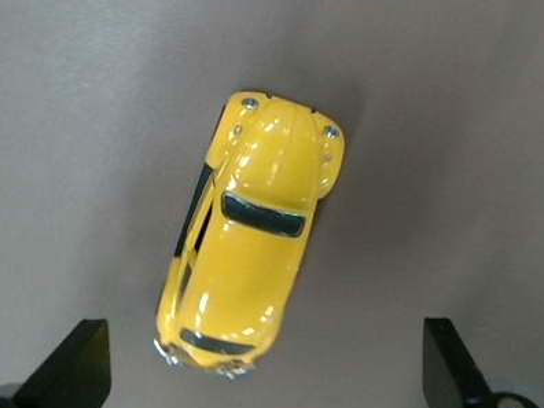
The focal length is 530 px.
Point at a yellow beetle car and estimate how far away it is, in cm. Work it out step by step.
Location: (274, 158)
Edges: (204, 368), (293, 102)
Apparent span = sqrt((293 - 204)^2 + (368 - 102)^2) = 280 px
Real span: about 10.4 cm
Distance = focal length * real span / apparent span = 530 * 10.4 / 280 = 19.7 cm
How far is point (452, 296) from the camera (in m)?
0.230
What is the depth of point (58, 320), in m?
0.206
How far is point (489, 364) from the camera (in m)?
0.239
